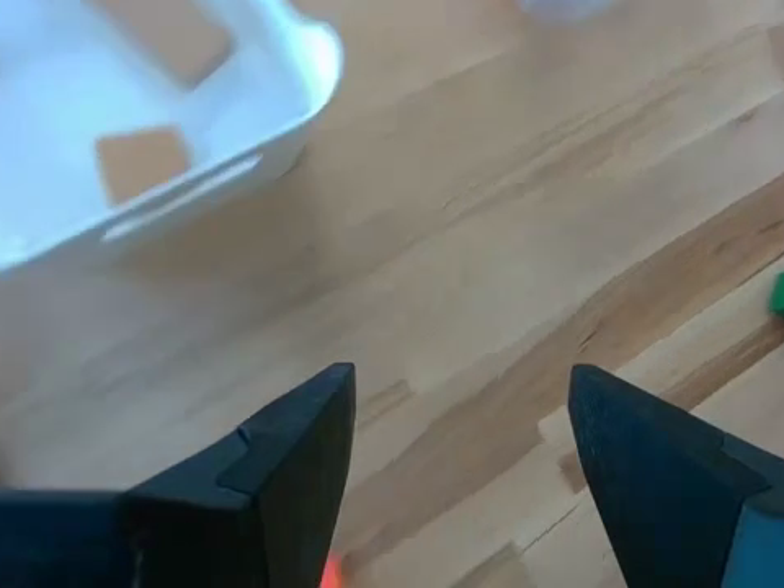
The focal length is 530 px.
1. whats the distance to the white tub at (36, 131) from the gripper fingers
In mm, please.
226 mm
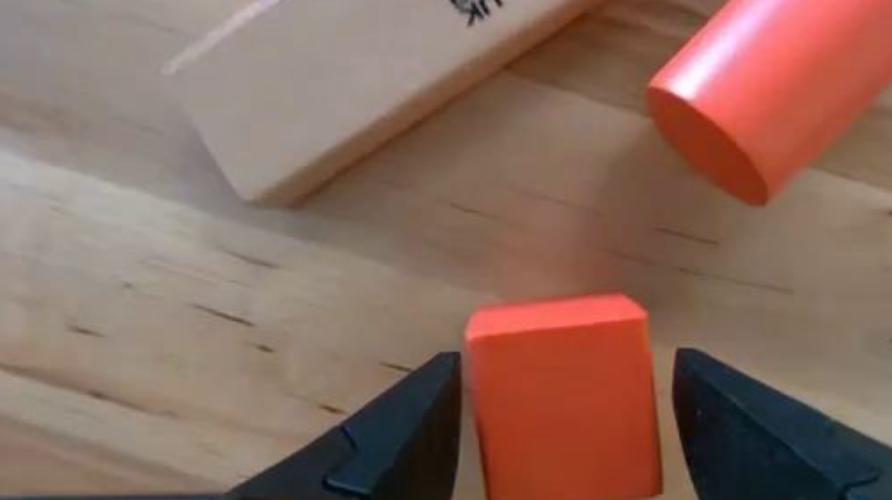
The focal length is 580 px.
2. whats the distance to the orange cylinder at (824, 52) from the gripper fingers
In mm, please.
68 mm
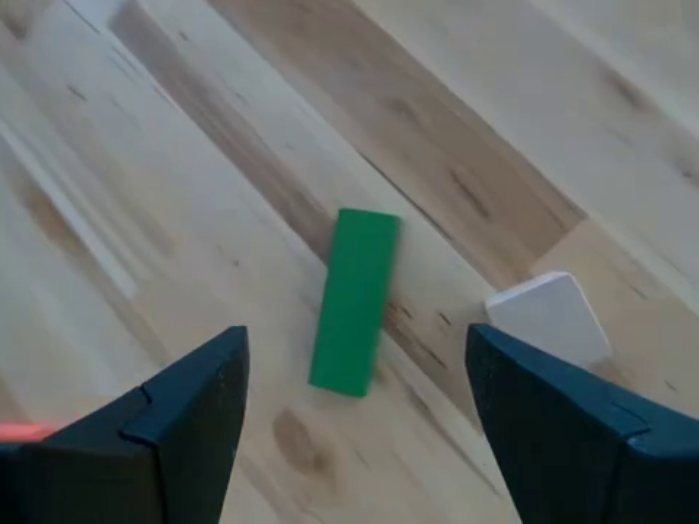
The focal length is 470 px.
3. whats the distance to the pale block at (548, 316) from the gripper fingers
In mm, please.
84 mm
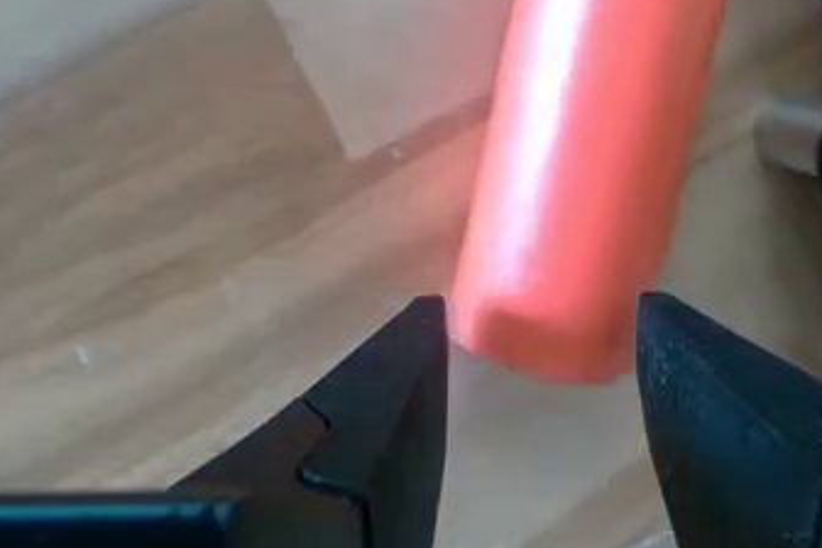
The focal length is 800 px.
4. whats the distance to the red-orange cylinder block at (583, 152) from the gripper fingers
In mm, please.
25 mm
